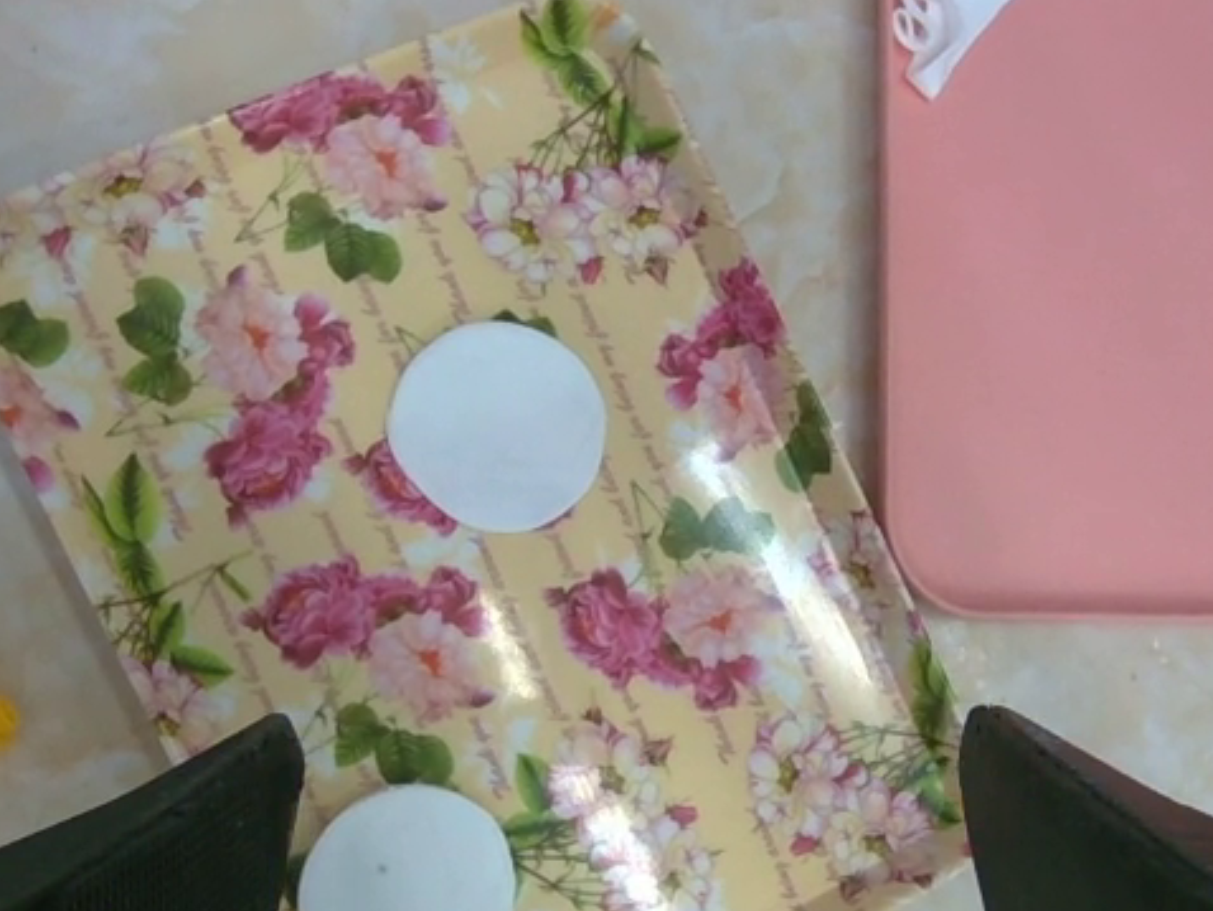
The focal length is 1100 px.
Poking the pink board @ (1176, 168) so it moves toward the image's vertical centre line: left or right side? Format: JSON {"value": "right"}
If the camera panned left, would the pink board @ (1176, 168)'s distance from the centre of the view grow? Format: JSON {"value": "yes"}
